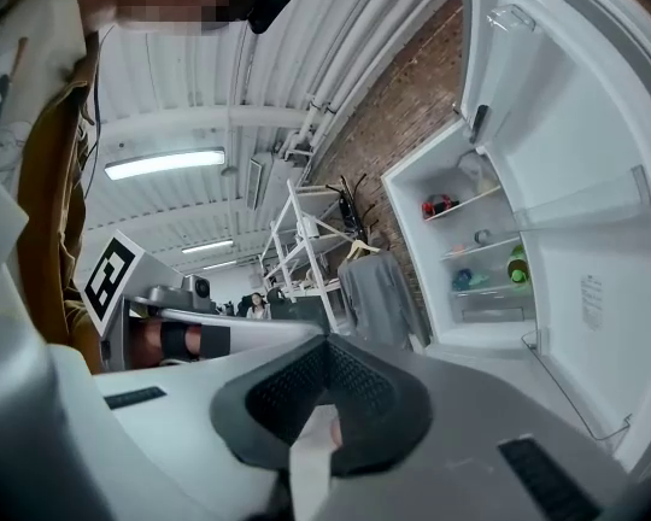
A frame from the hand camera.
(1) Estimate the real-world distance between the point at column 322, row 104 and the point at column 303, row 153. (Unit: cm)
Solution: About 68.2 centimeters.
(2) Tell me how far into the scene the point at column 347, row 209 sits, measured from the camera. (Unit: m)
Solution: About 1.251 meters.
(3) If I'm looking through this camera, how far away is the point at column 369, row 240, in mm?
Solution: About 1154 millimeters.
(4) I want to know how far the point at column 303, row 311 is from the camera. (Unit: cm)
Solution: About 190.6 centimeters.
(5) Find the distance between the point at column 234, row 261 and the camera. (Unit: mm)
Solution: About 4175 millimeters.
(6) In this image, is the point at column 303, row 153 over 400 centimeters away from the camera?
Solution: No.
